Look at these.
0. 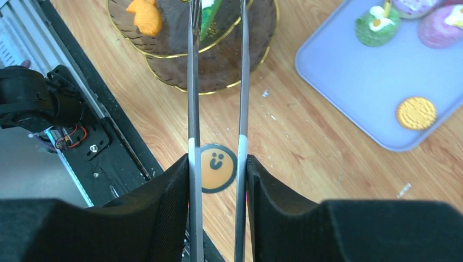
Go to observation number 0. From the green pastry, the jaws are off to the left as seen in the photo.
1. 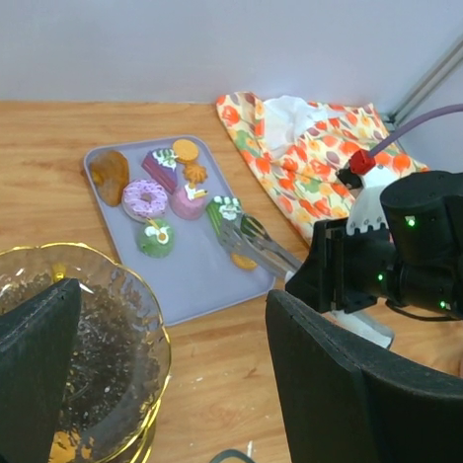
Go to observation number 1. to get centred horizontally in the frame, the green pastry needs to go right.
